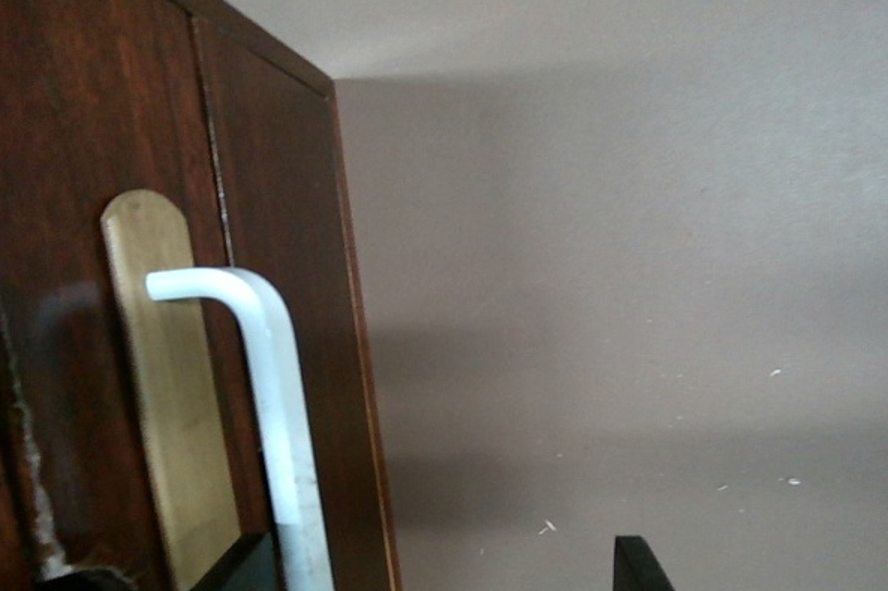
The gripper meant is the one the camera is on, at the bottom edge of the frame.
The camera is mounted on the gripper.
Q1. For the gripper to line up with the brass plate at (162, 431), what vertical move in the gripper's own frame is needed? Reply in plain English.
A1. In tool coordinates, the vertical delta from the gripper's pointing axis to the brass plate at (162, 431) is 42mm up.

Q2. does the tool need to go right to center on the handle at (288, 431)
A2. No

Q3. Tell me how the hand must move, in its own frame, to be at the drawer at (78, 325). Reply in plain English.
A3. Relative to the jaws and in their own frame, the drawer at (78, 325) is 79mm left, 70mm up and 31mm back.

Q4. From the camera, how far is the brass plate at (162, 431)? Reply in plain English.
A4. Looking through the camera, the brass plate at (162, 431) is about 147mm away.

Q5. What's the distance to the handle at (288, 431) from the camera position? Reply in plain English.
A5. The distance from the camera to the handle at (288, 431) is 147mm.

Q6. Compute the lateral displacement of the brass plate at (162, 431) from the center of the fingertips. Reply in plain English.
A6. In the left-right direction, the brass plate at (162, 431) is displaced from the claw by 70mm left.

